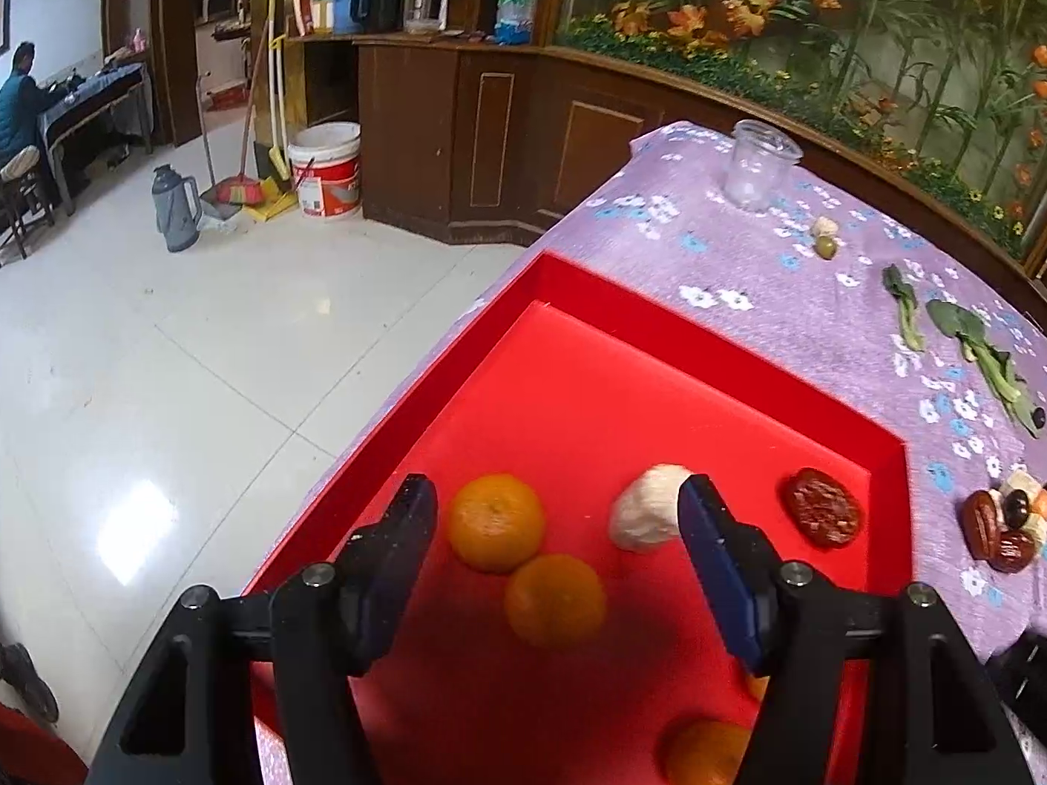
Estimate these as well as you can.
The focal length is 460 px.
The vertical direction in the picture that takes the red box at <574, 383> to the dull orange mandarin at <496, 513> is down.
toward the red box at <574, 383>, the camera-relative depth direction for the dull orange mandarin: farther
